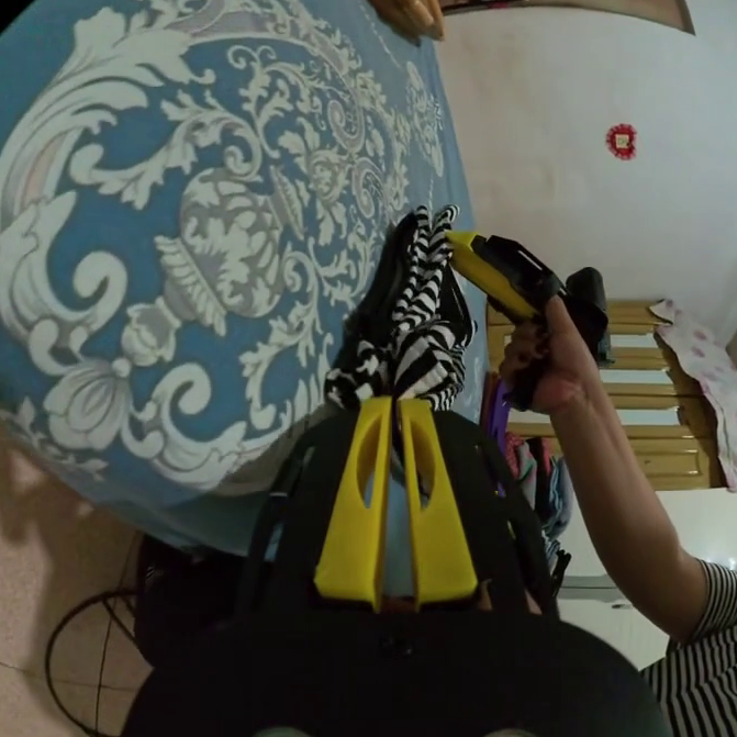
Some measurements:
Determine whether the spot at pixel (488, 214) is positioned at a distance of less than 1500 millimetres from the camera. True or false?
false
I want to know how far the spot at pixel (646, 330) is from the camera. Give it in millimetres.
2061 millimetres
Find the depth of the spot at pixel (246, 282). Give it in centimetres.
14.0 centimetres
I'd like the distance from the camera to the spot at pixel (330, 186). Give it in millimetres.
212 millimetres
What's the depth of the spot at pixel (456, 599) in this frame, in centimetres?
5.3 centimetres
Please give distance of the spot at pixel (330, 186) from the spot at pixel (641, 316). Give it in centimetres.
321.4 centimetres
